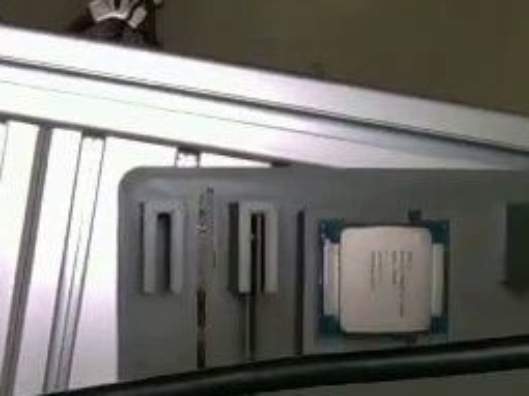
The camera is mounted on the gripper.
if the fingers only open to 0.024 m, is the square silver processor narrow enough for them? -> No.
Which horizontal direction should the square silver processor be moved so that it is in the centre of the image, not off to one side? -> Left.
